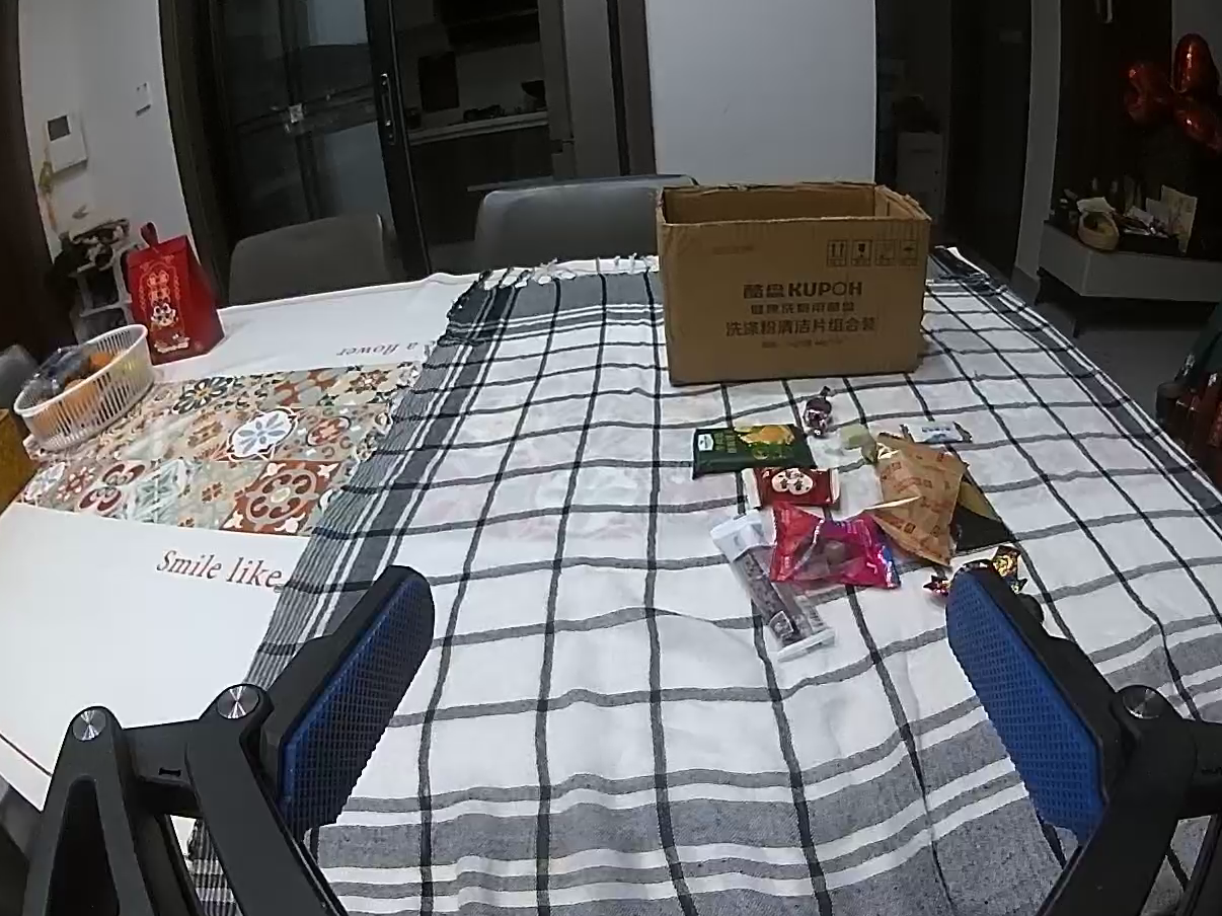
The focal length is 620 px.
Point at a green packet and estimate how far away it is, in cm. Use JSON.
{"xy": [767, 443], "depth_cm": 46.2}
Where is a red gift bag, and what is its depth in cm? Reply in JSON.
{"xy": [170, 293], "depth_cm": 68.6}
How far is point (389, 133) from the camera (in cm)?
154.4
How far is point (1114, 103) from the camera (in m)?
2.026
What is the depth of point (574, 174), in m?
1.789
